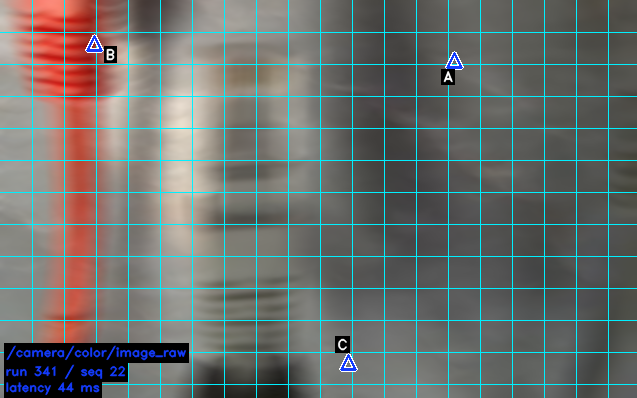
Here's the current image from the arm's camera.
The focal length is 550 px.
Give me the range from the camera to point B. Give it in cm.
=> It's roughly 8.2 cm from the lens.
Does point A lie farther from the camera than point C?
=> Nope.
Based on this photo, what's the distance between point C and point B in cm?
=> Straight line: 8.0 cm.
